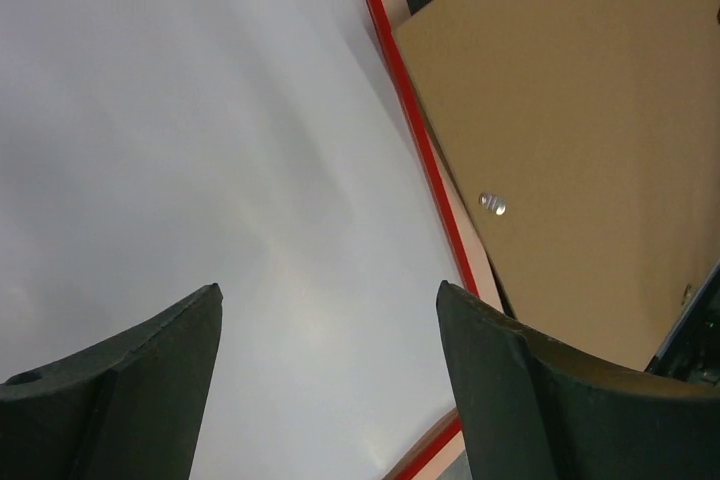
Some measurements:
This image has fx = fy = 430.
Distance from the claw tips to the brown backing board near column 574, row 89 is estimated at 25.7 cm.
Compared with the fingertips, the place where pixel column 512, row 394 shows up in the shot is lower.
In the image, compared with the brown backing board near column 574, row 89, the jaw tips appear lower.
